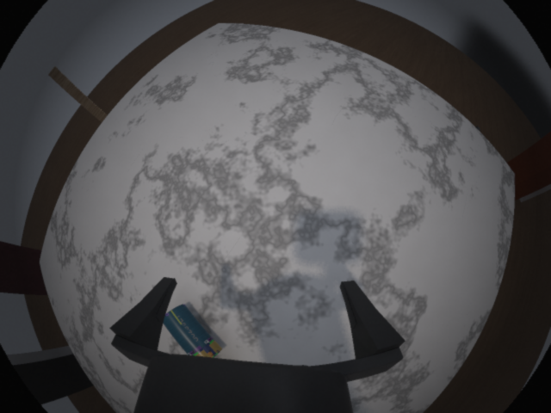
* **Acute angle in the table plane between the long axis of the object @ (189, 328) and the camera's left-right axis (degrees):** 47
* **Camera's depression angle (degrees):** 74
